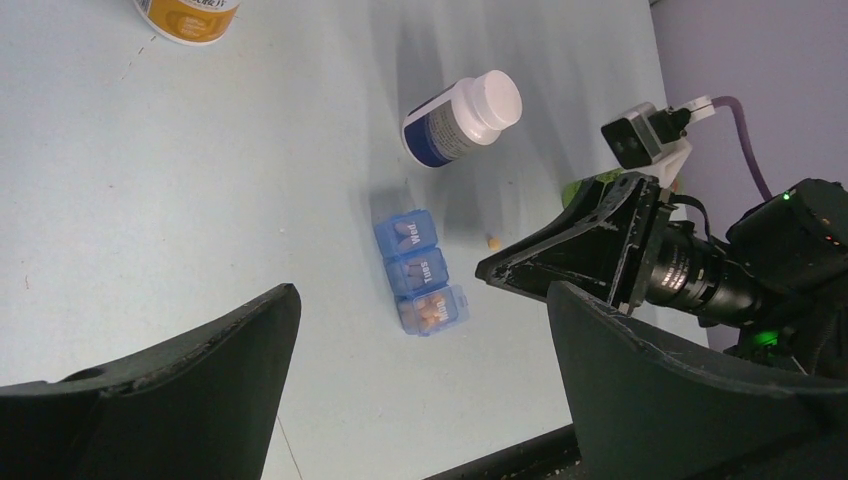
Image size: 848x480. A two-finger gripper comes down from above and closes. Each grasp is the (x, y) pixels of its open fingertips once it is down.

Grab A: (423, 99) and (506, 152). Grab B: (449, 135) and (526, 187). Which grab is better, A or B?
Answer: A

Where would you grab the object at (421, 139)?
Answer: [[446, 70], [489, 159]]

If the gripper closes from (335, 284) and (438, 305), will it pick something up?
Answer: No

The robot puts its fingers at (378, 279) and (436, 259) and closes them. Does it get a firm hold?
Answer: Yes

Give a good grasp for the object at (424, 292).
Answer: [[383, 299], [458, 271]]

